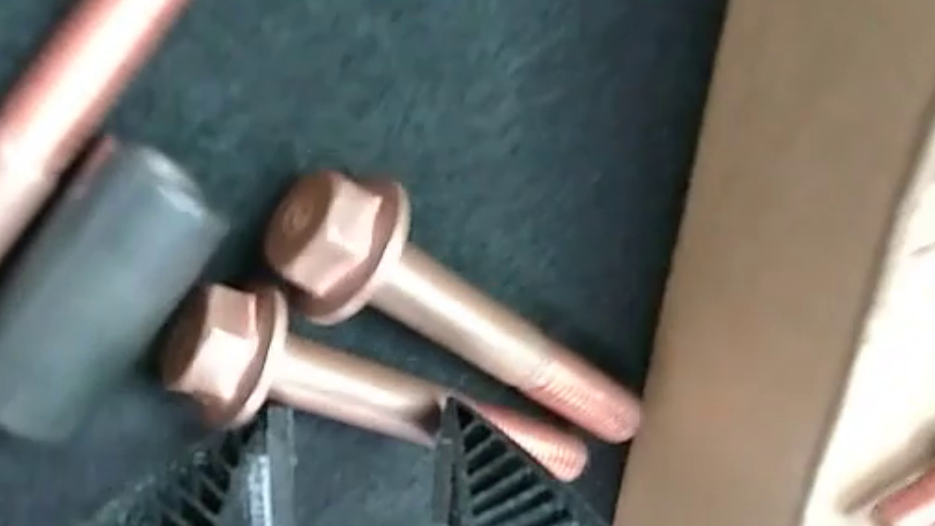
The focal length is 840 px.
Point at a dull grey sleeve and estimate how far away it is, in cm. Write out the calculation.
Position in the image: (84, 322)
Edge pixels: (22, 249), (151, 341)
Size in the image = sqrt((151 - 22)**2 + (341 - 249)**2) = 158 px
Real size ~ 2.3 cm
Distance from the camera = focal length * real size / size in the image = 840 * 2.3 / 158 = 12.2 cm
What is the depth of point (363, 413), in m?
0.15
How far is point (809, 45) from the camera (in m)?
0.13
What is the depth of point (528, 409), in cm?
18.0
